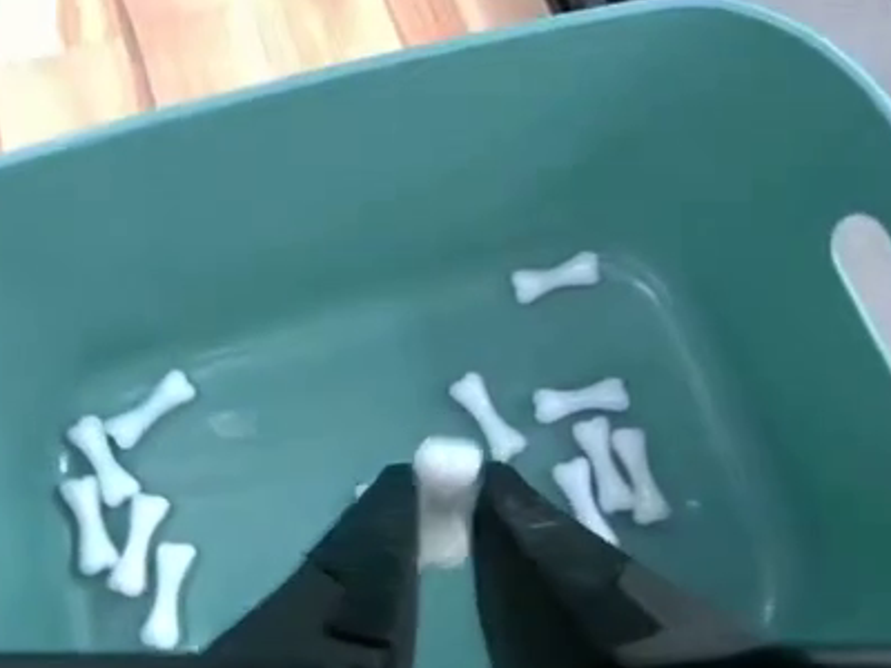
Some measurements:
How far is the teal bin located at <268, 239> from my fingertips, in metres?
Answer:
Distance is 0.088 m.
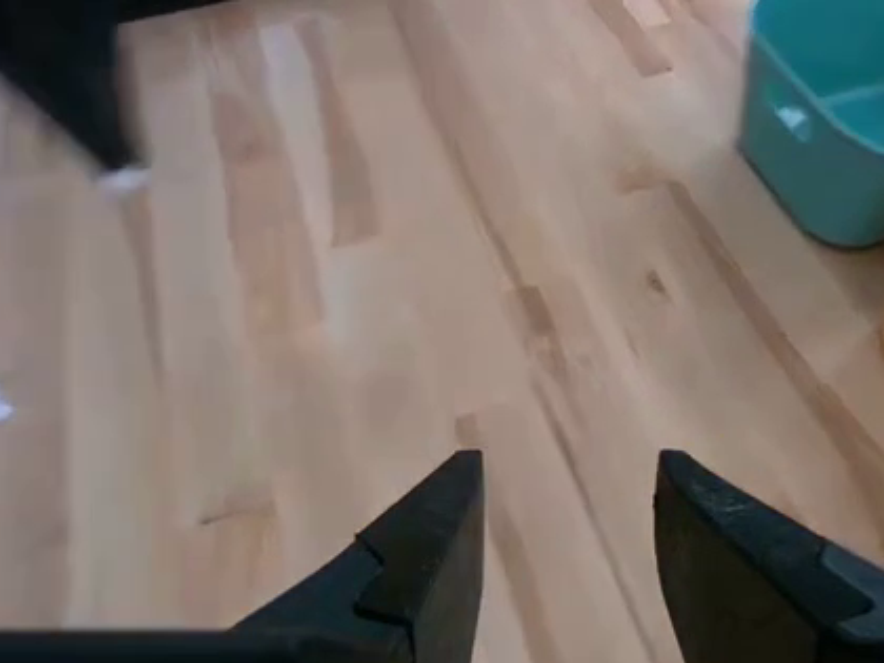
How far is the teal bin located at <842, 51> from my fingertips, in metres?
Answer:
Distance is 0.422 m.
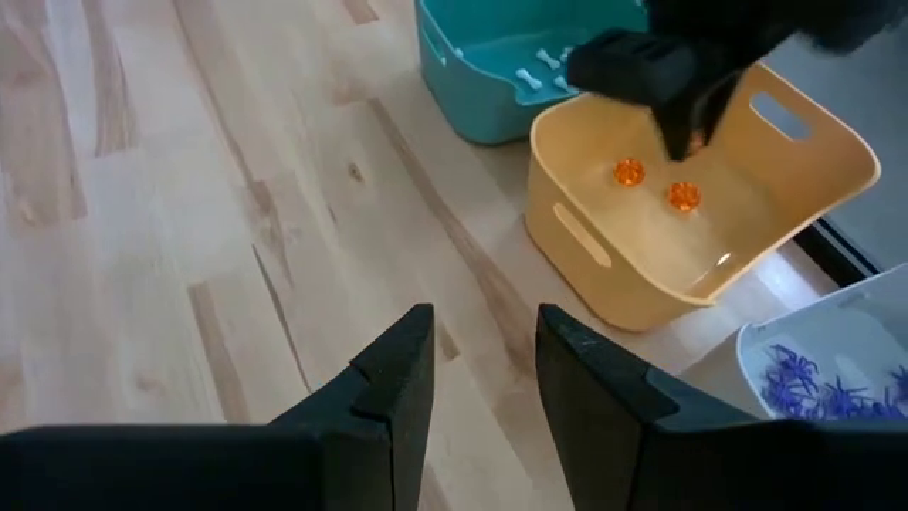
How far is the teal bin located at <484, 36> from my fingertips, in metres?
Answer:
Distance is 0.381 m.
